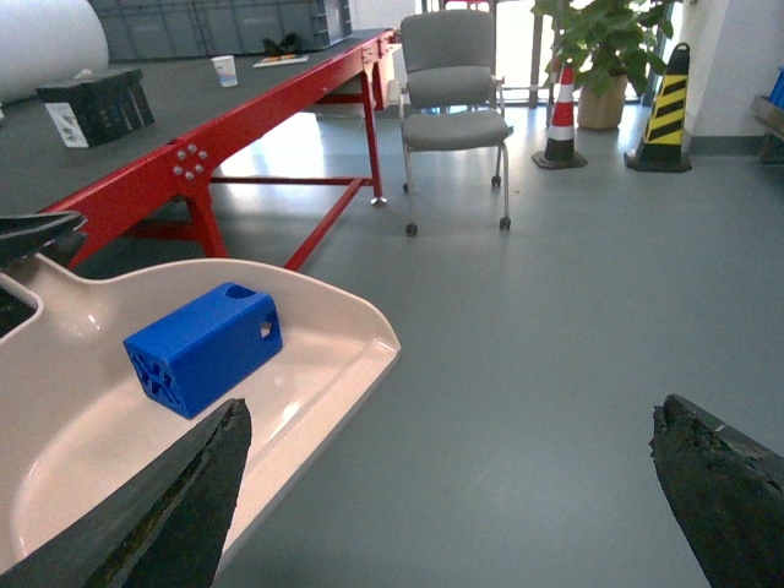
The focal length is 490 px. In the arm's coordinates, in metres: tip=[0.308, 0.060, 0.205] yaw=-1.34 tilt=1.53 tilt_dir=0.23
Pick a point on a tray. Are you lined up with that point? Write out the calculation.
Tray: pixel (331, 306)
Where the gripper would land, going straight down: below the picture
Gap right in the picture ≈ -0.067 m
Gap up in the picture ≈ 0.208 m
Picture right, in the arm's axes = (cos(yaw), sin(yaw)) = (cos(-1.34), sin(-1.34)) = (0.229, -0.973)
Picture up, in the arm's axes = (-sin(yaw), cos(yaw)) = (0.973, 0.229)
Move = gap right × picture right + gap up × picture up = -0.067 × (0.229, -0.973) + 0.208 × (0.973, 0.229) = (0.187, 0.113) m
Goal = tip + move = (0.308, 0.060) + (0.187, 0.113) = (0.495, 0.173) m
Distance to move = √(0.187² + 0.113²) = 0.218 m
Lined up (within 0.02 m)? 0.218 ≥ 0.02, so no
